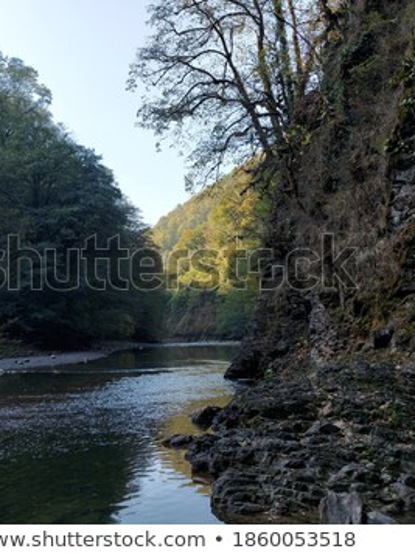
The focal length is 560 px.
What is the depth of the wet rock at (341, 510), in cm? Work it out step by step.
Edge pixels: (318, 507), (363, 507)
Real span ≈ 36.0 cm
Span in pixels = 363 - 318 = 45 px
Depth = focal length * real span / span in pixels = 560 * 36.0 / 45 = 448.0 cm
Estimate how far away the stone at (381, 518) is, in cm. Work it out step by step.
Edge pixels: (365, 521), (397, 522)
Real span ≈ 24.2 cm
Span in pixels = sqrt((397 - 365)^2 + (522 - 521)^2) = 32 px
Depth = focal length * real span / span in pixels = 560 * 24.2 / 32 = 423.5 cm
